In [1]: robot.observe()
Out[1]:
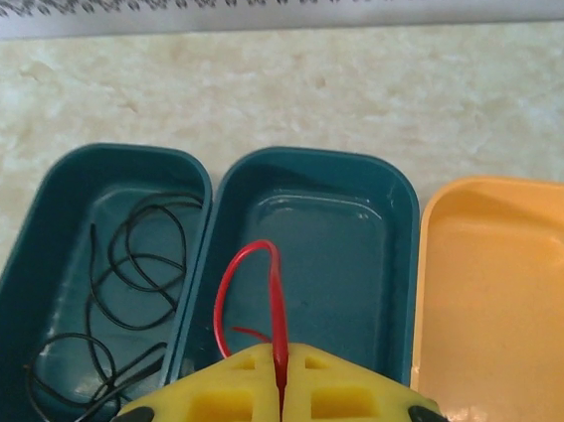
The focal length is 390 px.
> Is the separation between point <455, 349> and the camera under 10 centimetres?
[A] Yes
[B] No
B
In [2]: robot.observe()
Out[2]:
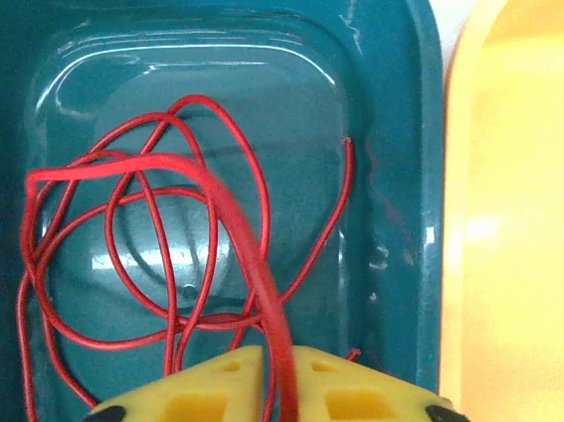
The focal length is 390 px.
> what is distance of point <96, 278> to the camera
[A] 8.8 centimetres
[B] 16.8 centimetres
B
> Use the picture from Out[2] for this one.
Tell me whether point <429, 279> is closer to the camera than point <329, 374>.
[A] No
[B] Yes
A
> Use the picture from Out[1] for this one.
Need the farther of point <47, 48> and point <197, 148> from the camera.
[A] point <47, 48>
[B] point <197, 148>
A
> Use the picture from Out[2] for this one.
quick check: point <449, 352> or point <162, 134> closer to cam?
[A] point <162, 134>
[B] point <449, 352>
B
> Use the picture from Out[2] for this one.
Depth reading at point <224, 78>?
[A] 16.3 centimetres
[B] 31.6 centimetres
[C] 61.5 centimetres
A
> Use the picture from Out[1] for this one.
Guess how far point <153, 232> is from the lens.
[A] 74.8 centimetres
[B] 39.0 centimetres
B
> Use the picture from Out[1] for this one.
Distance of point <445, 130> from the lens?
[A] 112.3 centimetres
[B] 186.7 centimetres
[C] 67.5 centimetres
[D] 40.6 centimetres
D
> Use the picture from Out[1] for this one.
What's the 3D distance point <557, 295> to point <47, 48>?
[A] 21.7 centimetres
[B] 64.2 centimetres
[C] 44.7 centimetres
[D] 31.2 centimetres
B
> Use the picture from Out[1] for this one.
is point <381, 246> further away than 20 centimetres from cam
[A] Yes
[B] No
A
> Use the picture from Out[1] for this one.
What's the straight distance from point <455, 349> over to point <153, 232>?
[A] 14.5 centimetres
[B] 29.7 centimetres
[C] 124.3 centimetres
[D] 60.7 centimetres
B
